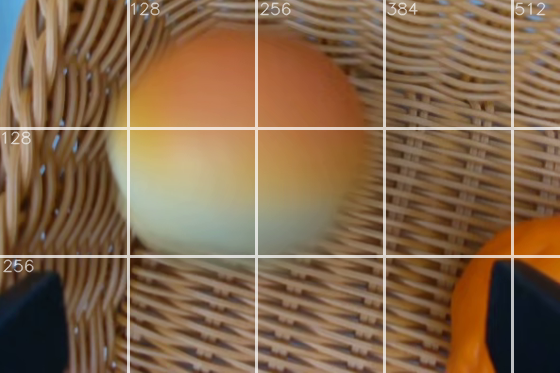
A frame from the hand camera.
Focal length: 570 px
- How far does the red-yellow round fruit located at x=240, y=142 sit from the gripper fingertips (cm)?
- Around 4.4 cm.
